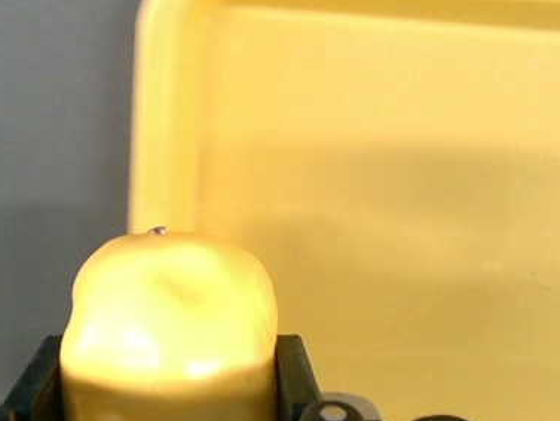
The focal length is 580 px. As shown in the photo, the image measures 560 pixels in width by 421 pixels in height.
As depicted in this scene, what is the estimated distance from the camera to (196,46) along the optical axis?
22.8cm

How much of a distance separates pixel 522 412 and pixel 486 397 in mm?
21

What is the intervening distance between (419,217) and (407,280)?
30 mm

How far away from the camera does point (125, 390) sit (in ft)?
0.441

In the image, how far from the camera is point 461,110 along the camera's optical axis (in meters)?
0.257

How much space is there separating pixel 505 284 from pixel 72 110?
0.701 feet

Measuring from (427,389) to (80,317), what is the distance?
20.4cm

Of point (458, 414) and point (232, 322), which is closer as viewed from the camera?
point (232, 322)

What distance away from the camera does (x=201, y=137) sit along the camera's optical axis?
24.3cm

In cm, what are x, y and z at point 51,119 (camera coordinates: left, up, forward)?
(10.0, 4.0, 24.1)

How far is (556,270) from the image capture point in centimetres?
28.5

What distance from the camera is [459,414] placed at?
30.2 centimetres

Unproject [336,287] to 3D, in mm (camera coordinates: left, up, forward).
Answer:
(-25, -35, 273)

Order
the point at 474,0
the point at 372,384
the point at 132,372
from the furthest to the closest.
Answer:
the point at 372,384
the point at 474,0
the point at 132,372

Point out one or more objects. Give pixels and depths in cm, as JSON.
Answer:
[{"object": "small lumpy yellow-orange potato", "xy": [165, 366], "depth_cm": 13.5}]

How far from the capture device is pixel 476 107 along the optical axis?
25.7 cm

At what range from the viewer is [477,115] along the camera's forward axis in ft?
0.848

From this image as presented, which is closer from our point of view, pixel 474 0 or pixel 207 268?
pixel 207 268
